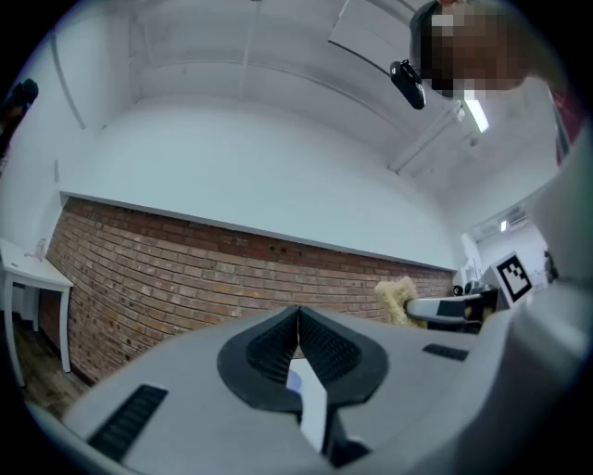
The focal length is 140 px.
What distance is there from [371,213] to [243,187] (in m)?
1.08

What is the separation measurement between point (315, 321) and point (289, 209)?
2.814ft

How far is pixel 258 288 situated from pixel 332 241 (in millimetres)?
561

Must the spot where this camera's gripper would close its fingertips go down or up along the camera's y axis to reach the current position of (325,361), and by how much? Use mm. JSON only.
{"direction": "down", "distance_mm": 28}

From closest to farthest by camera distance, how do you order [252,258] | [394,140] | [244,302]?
[244,302], [252,258], [394,140]

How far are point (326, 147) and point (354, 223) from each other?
0.92 metres

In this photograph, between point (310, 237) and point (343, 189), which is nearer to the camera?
point (310, 237)

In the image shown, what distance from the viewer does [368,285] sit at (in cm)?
107.3

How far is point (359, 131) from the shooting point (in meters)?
1.64

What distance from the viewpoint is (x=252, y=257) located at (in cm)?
86.0

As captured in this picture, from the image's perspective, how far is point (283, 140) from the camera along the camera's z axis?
116.7 cm

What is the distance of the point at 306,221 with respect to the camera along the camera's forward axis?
0.92 metres

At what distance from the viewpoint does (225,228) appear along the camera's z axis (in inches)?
34.04

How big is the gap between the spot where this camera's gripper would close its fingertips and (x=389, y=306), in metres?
0.12

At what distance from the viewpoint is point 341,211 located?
105.9cm

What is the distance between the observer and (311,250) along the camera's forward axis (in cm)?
101.4

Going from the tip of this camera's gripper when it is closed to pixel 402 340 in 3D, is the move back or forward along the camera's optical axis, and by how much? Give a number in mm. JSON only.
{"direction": "back", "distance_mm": 61}

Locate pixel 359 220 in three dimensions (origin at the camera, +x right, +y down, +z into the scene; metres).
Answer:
(0.529, -0.151, 1.099)

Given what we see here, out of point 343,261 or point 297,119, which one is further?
point 297,119

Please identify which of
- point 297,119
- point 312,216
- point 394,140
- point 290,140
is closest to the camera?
point 312,216

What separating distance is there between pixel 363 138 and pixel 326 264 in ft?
6.56

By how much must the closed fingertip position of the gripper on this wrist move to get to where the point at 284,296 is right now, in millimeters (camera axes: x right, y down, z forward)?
(-79, 309, 728)

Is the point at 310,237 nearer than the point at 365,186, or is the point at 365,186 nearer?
the point at 310,237

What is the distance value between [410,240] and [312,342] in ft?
5.59

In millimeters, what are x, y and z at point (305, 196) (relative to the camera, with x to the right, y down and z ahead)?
(66, -308, 994)

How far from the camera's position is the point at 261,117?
1233 mm

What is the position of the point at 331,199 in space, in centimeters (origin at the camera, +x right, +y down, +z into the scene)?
(27.7, -30.6, 107.0)
